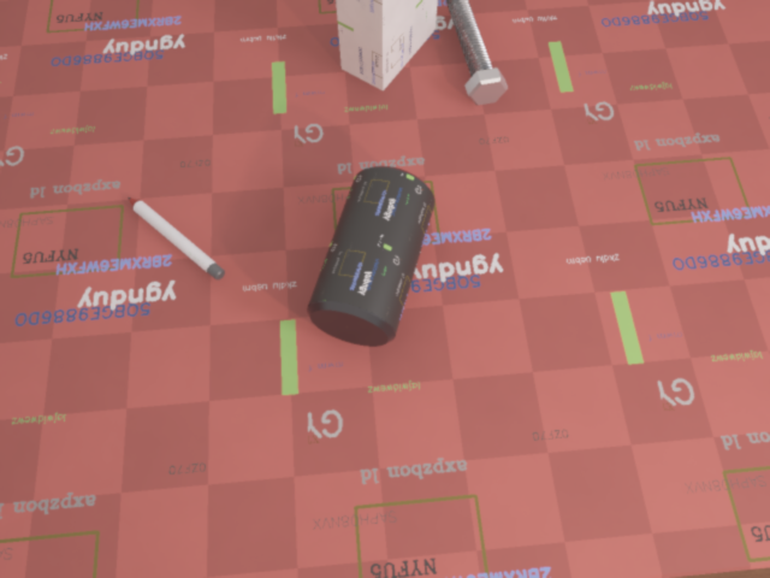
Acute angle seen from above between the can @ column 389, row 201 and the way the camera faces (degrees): 16 deg
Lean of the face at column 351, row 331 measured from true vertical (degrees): 0 deg
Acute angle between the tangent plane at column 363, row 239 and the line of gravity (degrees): 81 deg
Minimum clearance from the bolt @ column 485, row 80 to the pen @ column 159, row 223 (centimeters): 25.7 centimetres
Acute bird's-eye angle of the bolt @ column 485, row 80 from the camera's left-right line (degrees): 78 deg
